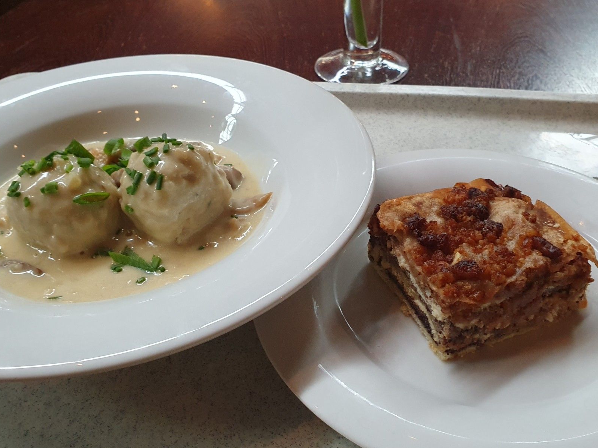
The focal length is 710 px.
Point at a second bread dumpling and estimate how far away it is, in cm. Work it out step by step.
Location: (173, 190)
Edge pixels: (120, 202), (227, 179)
Apparent size = √((227 − 120)² + (202 − 179)²) = 109 px
Actual size ≈ 5.5 cm
Distance from the camera = focal length × actual size ÷ apparent size = 710 × 5.5 ÷ 109 = 35.8 cm
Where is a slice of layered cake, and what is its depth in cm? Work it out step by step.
Location: (478, 264)
Edge pixels: (368, 246), (590, 279)
Apparent size = √((590 − 368)² + (279 − 246)²) = 224 px
Actual size ≈ 10.7 cm
Distance from the camera = focal length × actual size ÷ apparent size = 710 × 10.7 ÷ 224 = 33.9 cm
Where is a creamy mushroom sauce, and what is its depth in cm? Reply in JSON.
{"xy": [97, 268], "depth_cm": 35.2}
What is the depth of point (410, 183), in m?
0.402
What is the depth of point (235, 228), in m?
0.367
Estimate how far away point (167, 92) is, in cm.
44.5
